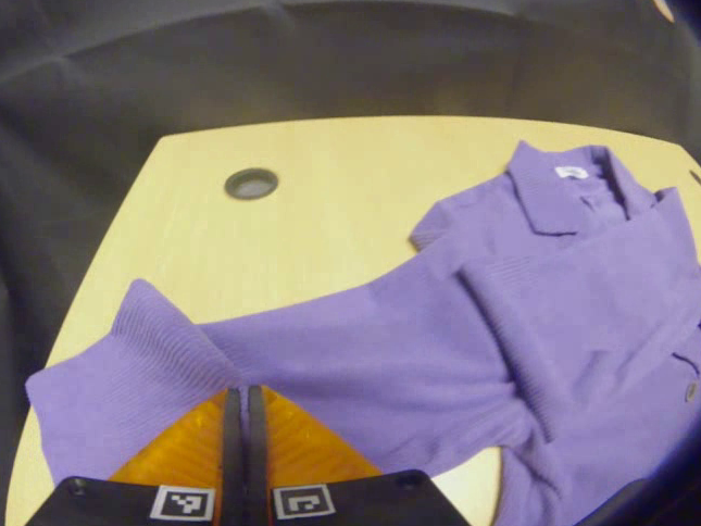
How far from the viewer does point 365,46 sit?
1.226ft

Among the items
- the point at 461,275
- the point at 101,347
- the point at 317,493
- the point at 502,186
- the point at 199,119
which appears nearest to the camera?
the point at 317,493

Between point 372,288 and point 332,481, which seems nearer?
point 332,481

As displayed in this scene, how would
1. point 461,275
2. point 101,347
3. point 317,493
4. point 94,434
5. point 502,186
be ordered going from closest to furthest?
point 317,493 → point 94,434 → point 101,347 → point 461,275 → point 502,186

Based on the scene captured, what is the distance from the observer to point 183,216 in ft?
0.986

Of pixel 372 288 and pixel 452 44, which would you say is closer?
pixel 372 288

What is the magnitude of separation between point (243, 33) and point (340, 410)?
1.559 ft

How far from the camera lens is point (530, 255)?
0.268 m

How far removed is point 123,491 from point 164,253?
0.815 ft

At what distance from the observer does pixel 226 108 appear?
0.426 meters

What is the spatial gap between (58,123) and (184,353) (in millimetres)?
536

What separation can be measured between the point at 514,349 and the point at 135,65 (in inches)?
22.15

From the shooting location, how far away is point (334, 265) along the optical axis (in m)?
0.271

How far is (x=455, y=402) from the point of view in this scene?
184mm

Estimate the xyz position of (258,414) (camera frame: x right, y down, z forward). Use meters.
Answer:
(-0.030, 0.065, 0.116)

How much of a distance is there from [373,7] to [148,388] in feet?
1.637

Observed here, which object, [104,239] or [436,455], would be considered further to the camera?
[104,239]

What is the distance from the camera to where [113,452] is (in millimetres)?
133

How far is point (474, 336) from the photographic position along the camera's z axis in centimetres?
21.5

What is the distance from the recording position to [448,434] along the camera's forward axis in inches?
6.75

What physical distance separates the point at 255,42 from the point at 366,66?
0.152 m

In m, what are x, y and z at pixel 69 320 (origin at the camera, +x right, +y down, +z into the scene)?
(-0.213, 0.058, 0.202)

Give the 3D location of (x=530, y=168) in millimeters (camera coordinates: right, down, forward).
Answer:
(214, -110, 345)
